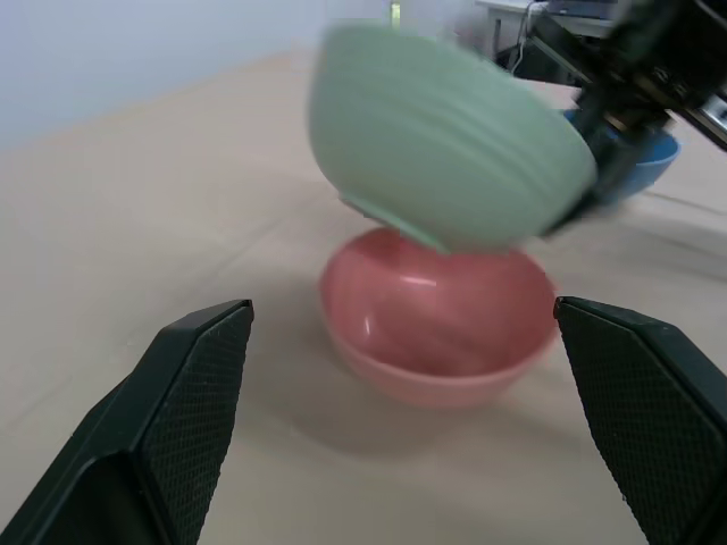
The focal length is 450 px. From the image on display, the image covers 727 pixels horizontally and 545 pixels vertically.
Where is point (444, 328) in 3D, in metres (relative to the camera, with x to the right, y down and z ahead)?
(0.051, 0.034, 0.283)

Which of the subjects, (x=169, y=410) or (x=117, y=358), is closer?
(x=169, y=410)

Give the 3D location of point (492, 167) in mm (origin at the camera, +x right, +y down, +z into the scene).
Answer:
(45, -38, 157)

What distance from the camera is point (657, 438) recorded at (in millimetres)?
68

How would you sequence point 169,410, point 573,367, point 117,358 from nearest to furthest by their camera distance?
point 169,410
point 573,367
point 117,358

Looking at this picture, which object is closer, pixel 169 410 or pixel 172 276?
pixel 169 410

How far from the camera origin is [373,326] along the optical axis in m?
0.280

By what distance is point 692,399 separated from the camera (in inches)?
2.42

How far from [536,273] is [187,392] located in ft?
0.727

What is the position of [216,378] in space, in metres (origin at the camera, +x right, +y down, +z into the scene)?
(-0.026, 0.018, 0.079)

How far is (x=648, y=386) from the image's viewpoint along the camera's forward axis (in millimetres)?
70

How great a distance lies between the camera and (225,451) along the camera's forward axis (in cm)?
8.4

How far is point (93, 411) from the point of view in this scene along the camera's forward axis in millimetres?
61

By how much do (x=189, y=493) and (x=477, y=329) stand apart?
232 millimetres

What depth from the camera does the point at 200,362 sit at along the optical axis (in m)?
0.072

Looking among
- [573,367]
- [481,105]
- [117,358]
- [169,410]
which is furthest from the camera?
[117,358]

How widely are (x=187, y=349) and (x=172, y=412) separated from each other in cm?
1.1

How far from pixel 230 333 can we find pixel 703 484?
79 mm

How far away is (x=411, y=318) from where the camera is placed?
0.939ft

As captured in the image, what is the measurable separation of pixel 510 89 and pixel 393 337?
0.539 feet

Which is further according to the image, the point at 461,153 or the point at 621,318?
the point at 461,153

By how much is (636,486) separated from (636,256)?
1.136 feet

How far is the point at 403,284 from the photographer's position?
0.297 m
